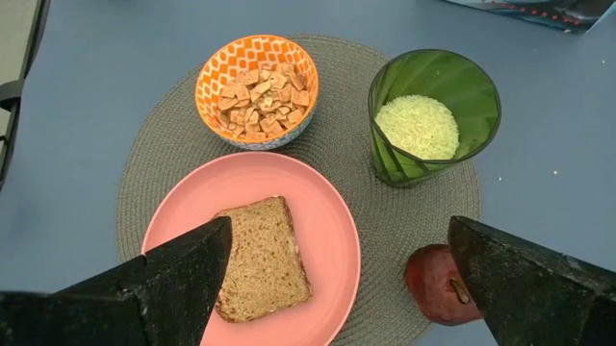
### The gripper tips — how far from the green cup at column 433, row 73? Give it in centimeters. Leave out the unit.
18.7

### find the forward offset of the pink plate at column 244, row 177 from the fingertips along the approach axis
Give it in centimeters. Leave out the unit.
19.4

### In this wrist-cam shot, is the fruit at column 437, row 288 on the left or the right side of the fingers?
right

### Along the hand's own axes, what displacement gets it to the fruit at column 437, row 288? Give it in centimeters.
8.0 right, then 9.5 down, then 8.0 forward

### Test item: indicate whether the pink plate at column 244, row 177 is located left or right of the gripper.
left

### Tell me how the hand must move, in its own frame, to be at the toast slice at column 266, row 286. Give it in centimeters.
4.9 left, then 13.5 down, then 12.8 forward

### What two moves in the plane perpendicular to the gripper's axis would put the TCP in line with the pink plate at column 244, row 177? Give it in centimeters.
7.5 left, then 5.5 down

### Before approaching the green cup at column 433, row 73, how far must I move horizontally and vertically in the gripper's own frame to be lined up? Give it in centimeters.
8.7 right, then 4.5 up

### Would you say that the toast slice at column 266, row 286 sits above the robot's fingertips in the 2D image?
no

